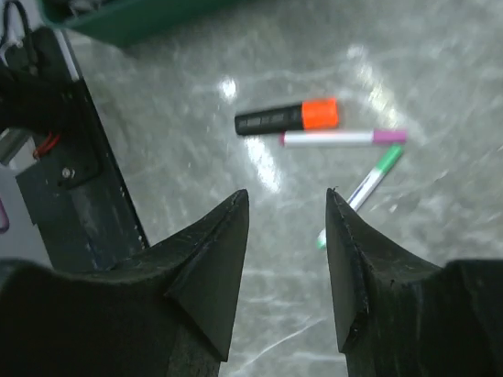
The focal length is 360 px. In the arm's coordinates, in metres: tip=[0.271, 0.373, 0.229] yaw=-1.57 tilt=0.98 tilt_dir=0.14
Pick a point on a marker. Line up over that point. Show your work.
Marker: pixel (379, 136)
Going straight down, the gripper lands at: (340, 193)
Error right in the image ≈ 0.039 m
Error up in the image ≈ 0.055 m
Image right, in the arm's axes = (cos(yaw), sin(yaw)) = (cos(-1.57), sin(-1.57)) = (0.001, -1.000)
Image up, in the arm's axes = (-sin(yaw), cos(yaw)) = (1.000, 0.001)
Move = error right · image right + error up · image up = 0.039 · (0.001, -1.000) + 0.055 · (1.000, 0.001) = (0.055, -0.039) m
Target = tip + move = (0.271, 0.373) + (0.055, -0.039) = (0.326, 0.334) m
Length of the move = √(0.055² + (-0.039)²) = 0.067 m
Lined up before moving (within 0.02 m)? 0.067 ≥ 0.02, so no
